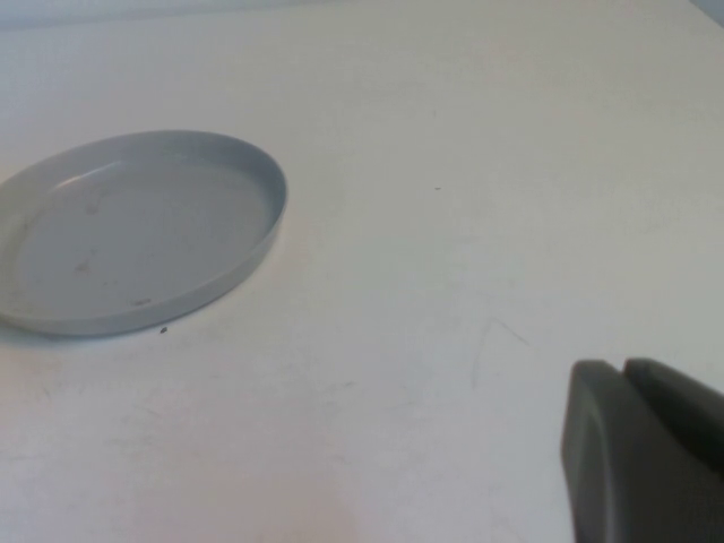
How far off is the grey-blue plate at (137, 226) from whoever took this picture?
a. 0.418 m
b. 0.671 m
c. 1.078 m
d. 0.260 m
a

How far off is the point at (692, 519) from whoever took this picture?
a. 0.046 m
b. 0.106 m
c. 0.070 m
c

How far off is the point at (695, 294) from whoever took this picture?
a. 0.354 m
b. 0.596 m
a

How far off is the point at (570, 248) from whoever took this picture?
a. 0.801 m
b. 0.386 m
b

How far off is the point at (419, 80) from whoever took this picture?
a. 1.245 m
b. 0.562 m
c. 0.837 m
b

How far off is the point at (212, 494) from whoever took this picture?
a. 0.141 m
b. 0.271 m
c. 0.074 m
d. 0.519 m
b

